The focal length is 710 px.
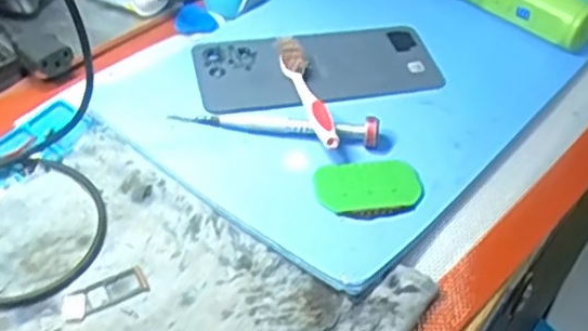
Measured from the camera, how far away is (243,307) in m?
0.336

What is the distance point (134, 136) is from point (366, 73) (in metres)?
0.156

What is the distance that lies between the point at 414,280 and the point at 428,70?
17.3 cm

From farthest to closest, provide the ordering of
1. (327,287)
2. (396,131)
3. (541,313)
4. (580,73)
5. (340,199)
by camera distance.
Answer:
(541,313) > (580,73) > (396,131) > (340,199) > (327,287)

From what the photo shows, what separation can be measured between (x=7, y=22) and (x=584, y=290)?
3.722 feet

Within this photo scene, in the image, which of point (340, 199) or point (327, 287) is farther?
point (340, 199)

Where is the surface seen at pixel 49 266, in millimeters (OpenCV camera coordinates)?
(-120, 50, 353)

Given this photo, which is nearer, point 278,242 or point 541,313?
point 278,242

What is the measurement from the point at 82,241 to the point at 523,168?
0.848ft

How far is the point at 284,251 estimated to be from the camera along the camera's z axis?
0.351m

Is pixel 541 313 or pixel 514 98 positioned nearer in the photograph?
pixel 514 98

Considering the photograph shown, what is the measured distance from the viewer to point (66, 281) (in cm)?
34.9

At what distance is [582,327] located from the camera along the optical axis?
123.6 centimetres

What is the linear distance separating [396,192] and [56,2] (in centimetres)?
28.4

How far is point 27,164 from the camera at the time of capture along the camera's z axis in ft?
1.296

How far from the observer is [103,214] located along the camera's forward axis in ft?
1.235

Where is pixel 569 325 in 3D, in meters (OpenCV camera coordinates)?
(0.478, 0.277, 1.233)

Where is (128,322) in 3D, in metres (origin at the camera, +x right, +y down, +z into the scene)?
(-0.077, 0.073, 0.333)

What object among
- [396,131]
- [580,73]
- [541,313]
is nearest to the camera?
[396,131]

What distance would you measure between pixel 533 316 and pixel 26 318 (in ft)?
1.397

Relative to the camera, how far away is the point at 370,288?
33.9 cm

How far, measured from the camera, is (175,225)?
37.4 cm

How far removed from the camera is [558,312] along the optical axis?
1.251m
